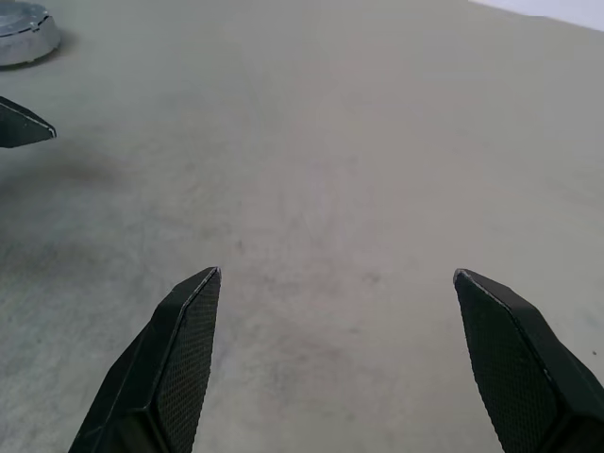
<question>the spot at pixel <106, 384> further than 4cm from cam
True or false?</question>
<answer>True</answer>
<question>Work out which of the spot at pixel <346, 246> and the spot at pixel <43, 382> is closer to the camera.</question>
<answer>The spot at pixel <43, 382></answer>
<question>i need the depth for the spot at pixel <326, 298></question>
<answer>19.8cm</answer>
